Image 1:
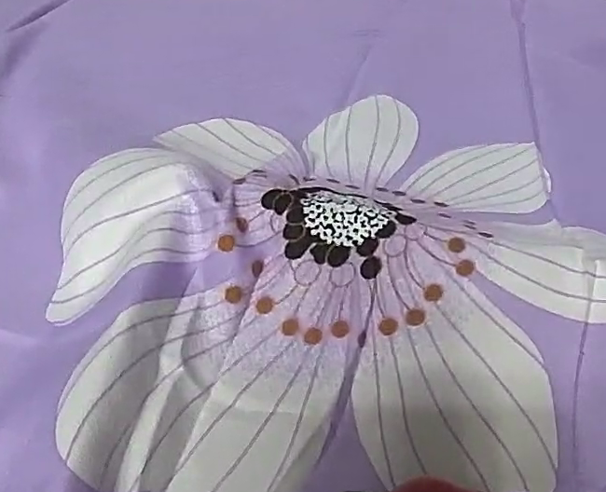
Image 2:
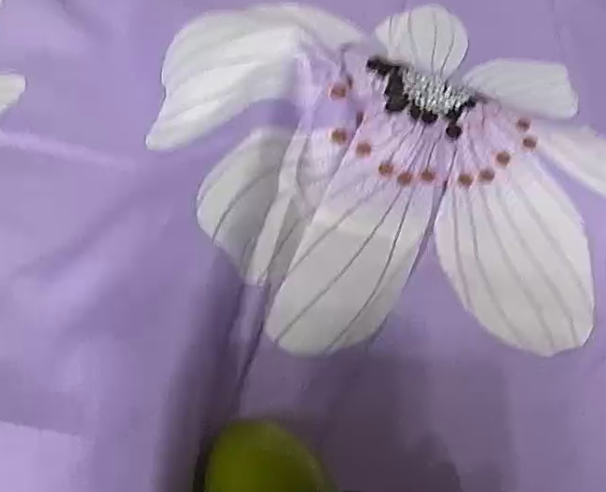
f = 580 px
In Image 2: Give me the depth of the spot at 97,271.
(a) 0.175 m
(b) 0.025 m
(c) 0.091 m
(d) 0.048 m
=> (a)
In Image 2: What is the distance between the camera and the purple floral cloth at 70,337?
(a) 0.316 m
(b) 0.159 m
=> (b)
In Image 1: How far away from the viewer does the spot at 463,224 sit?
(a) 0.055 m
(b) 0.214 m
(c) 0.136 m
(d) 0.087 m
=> (b)
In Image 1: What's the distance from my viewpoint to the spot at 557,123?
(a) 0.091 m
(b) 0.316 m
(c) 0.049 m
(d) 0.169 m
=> (b)
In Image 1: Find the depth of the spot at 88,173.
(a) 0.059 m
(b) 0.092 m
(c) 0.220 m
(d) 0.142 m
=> (c)
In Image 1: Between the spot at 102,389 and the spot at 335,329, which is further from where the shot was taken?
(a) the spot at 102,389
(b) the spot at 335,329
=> (b)
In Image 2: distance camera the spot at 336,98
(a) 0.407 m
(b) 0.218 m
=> (b)
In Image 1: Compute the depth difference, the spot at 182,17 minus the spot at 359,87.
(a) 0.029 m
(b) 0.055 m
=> (b)
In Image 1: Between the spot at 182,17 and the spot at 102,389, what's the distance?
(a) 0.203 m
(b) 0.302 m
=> (b)
